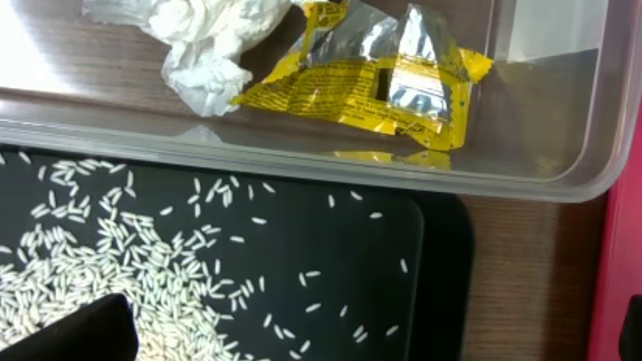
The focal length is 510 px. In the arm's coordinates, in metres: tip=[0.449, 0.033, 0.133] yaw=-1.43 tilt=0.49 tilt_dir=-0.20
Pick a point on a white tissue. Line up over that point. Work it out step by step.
White tissue: at (207, 0)
Spot straight below the gripper: (326, 217)
Gap right in the picture ≈ -0.048 m
Gap up in the picture ≈ 0.089 m
Picture right, in the arm's axes = (cos(yaw), sin(yaw)) = (cos(-1.43), sin(-1.43)) = (0.140, -0.990)
Picture up, in the arm's axes = (-sin(yaw), cos(yaw)) = (0.990, 0.140)
Move = gap right × picture right + gap up × picture up = -0.048 × (0.140, -0.990) + 0.089 × (0.990, 0.140) = (0.081, 0.060) m
Target = tip + move = (0.449, 0.033) + (0.081, 0.060) = (0.530, 0.093) m
Distance to move = √(0.081² + 0.060²) = 0.101 m
Already lined up (within 0.02 m)? 0.101 ≥ 0.02, so no
